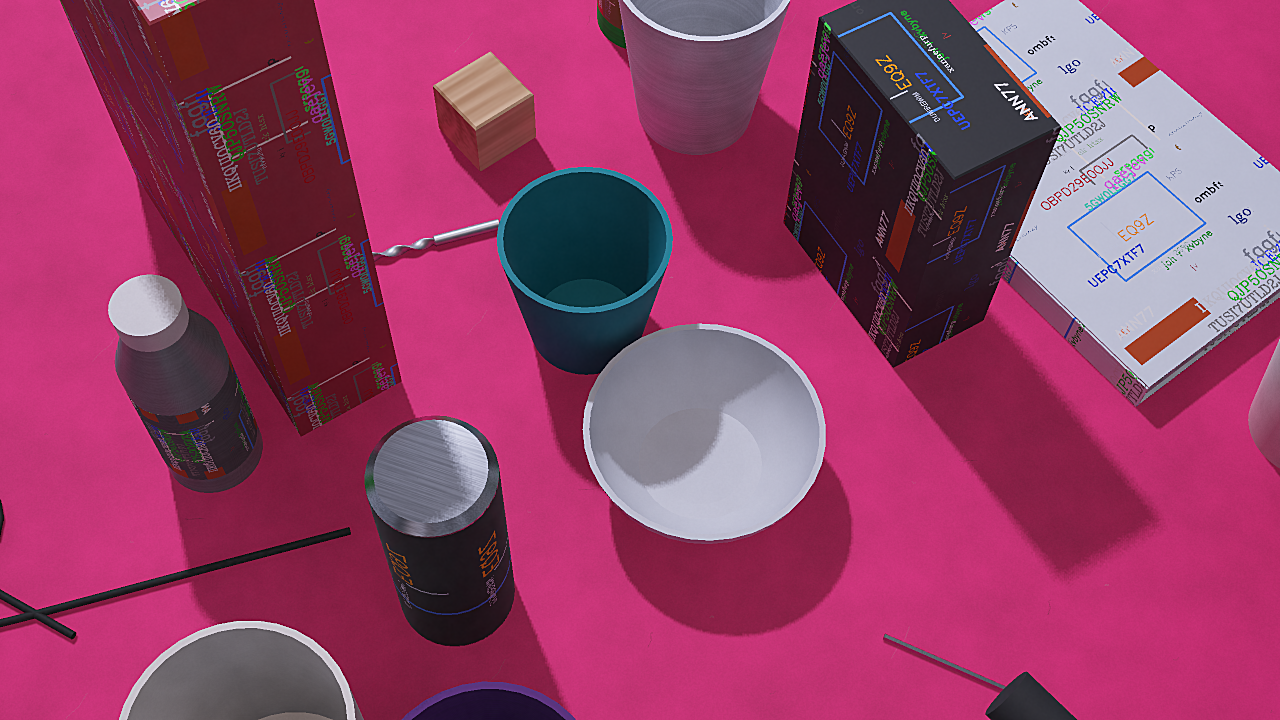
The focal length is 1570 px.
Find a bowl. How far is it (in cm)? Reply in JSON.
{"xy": [704, 433], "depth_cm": 77.4}
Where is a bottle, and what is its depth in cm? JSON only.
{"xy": [183, 386], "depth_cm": 67.5}
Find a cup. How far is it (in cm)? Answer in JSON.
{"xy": [584, 263], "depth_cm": 80.8}
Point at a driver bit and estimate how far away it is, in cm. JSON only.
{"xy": [943, 662], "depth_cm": 72.0}
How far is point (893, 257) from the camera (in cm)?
74.2
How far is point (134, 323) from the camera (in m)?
0.648
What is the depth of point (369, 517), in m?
0.753
